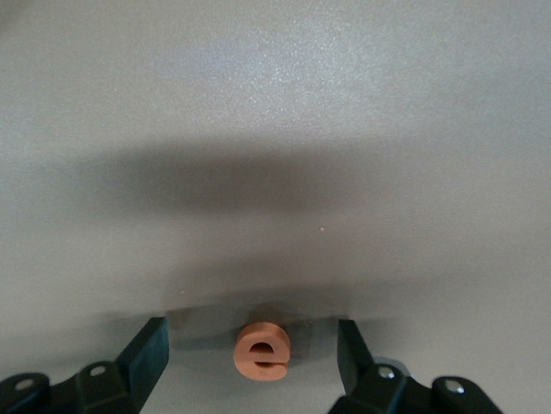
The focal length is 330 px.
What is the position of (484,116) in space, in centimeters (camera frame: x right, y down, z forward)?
(8.2, -3.6, 13.1)

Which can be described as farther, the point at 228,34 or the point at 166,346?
the point at 166,346

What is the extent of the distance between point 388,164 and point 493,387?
122mm

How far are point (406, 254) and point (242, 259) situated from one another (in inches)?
2.81

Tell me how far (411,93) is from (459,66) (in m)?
0.020

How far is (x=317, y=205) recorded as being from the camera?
0.457ft

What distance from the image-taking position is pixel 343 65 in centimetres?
12.7

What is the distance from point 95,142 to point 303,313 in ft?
0.375

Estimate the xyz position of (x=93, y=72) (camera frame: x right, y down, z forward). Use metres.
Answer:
(-0.071, -0.053, 0.128)

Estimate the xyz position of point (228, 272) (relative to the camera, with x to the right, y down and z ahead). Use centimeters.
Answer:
(-2.2, 2.8, 14.6)

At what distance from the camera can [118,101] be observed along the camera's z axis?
0.427 ft

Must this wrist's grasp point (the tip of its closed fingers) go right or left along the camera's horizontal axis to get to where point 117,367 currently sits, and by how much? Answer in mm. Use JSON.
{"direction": "left", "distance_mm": 44}

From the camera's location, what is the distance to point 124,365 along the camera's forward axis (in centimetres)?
11.5

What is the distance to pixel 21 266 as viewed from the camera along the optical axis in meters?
0.146

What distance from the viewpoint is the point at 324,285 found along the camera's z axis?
0.147 metres

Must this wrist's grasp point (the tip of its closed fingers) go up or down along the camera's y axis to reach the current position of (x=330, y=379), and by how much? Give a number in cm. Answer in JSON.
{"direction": "down", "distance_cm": 2.3}

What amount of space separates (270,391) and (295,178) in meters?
0.104

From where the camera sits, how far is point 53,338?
0.505 feet

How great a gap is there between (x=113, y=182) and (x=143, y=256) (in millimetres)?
34

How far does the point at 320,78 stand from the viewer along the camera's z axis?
0.128 m

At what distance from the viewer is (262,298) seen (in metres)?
0.149

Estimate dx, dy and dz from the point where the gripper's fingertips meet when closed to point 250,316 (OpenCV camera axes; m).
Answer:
(-0.001, -0.011, -0.013)

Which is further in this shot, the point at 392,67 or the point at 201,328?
the point at 201,328

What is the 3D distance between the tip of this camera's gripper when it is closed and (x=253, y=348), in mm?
16
